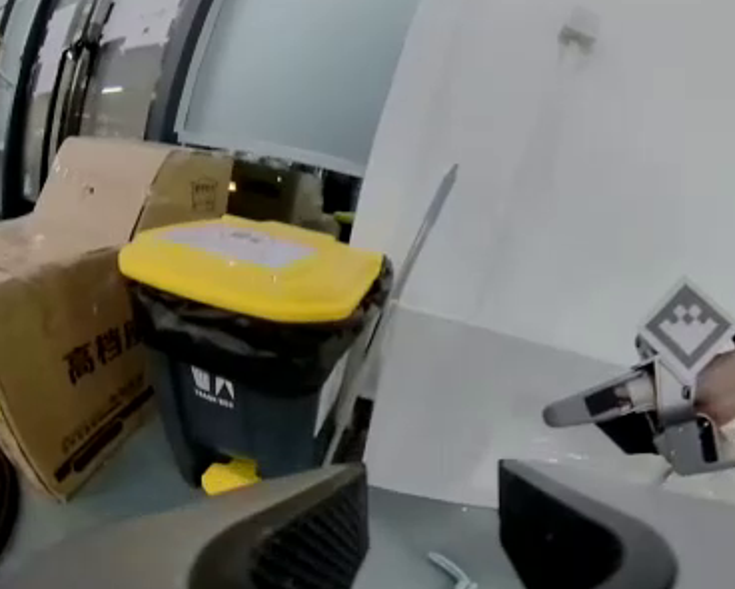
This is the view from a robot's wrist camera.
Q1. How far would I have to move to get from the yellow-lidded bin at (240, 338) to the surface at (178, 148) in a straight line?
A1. Straight line: 0.568 metres.

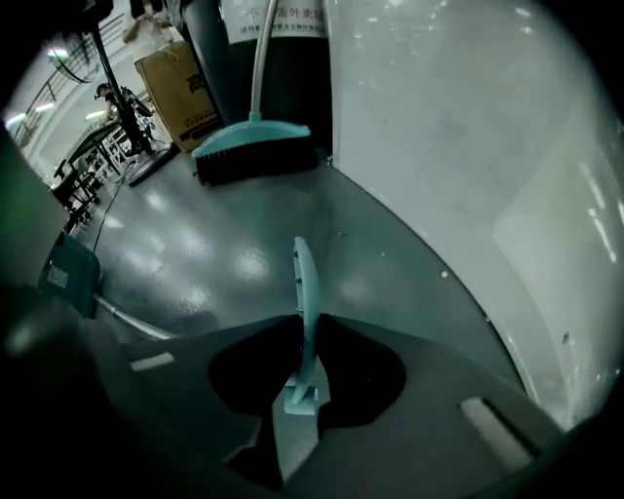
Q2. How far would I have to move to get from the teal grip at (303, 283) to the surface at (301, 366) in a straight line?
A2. Straight line: 0.066 metres.

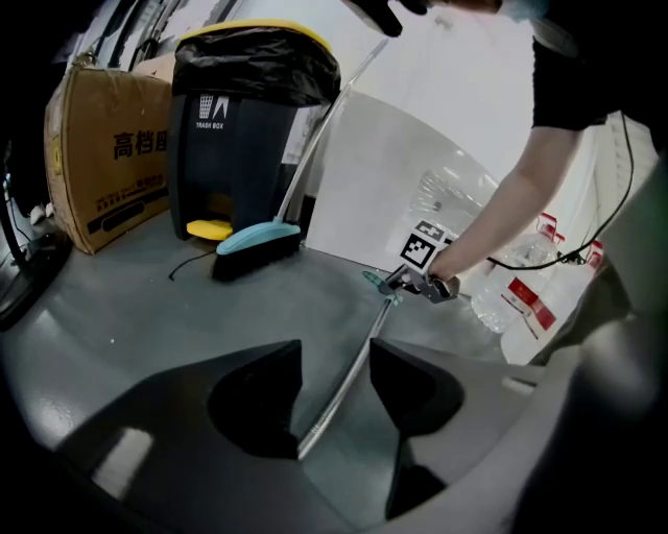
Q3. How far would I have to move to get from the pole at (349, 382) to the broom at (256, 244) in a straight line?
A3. Straight line: 0.339 metres.

